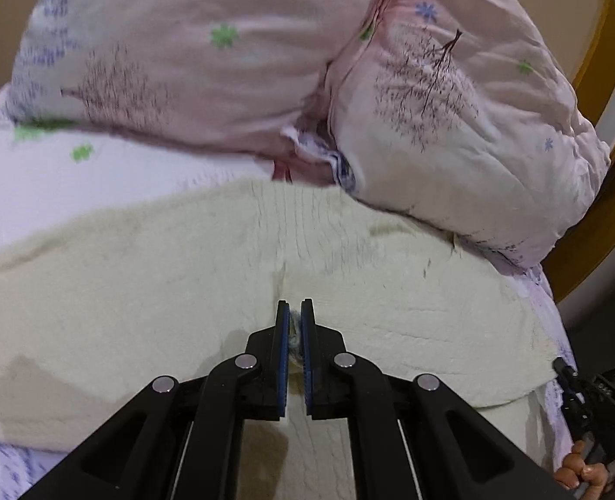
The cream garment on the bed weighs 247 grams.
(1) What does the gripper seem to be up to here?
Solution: It seems to be handling or folding a cream-coloured garment laid out on a bed.
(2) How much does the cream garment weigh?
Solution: The cream garment weighs 247 grams.
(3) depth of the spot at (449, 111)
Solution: Approx. 210 millimetres.
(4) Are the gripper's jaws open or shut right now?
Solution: Nearly closed, with a small gap
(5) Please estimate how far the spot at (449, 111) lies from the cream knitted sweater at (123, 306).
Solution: Approx. 307 millimetres.
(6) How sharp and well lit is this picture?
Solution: It is a little soft and grainy, with fairly dim indoor lighting.
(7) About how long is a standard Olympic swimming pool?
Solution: A standard Olympic swimming pool is 50 metres long.
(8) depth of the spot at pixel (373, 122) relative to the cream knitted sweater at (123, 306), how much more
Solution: Approx. 114 millimetres.
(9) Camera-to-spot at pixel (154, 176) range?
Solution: Approx. 195 millimetres.
